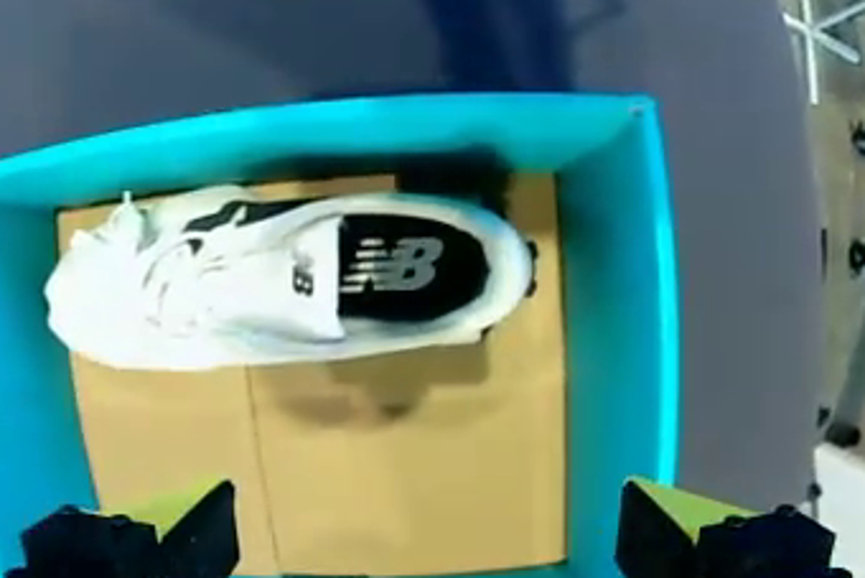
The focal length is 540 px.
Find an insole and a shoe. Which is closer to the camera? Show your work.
Insole: pixel (410, 271), depth: about 29.6 cm
Shoe: pixel (199, 281), depth: about 24.6 cm
Compare the depths: 24.6 < 29.6
Closer to the camera: shoe
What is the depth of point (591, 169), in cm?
27.7
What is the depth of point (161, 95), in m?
0.331
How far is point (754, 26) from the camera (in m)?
0.353
